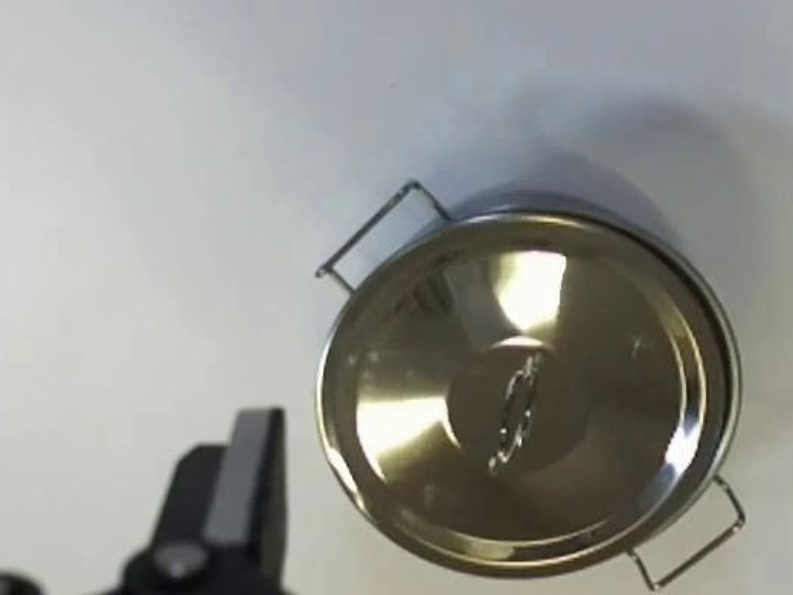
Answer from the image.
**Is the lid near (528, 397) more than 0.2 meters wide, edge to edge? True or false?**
false

